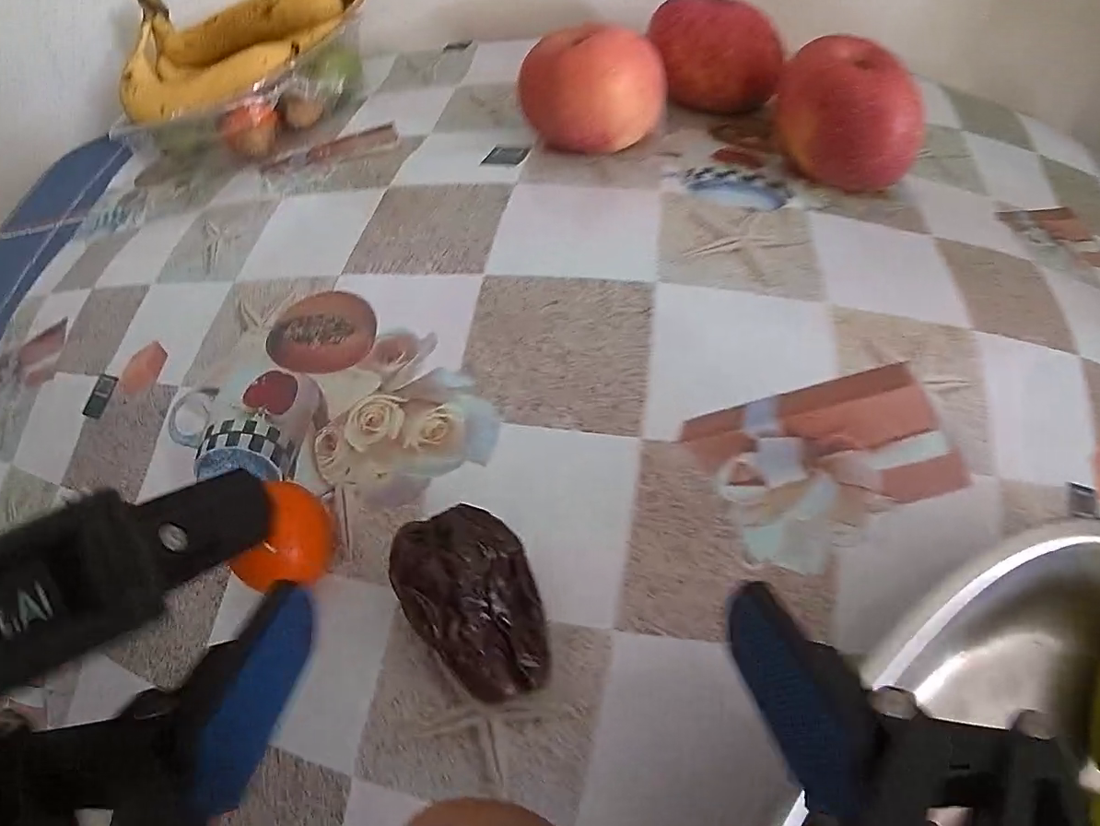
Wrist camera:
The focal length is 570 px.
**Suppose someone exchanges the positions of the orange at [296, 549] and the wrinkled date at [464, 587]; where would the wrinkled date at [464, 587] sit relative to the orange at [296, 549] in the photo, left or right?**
Left.

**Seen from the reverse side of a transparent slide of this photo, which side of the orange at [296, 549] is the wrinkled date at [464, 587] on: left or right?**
Left.

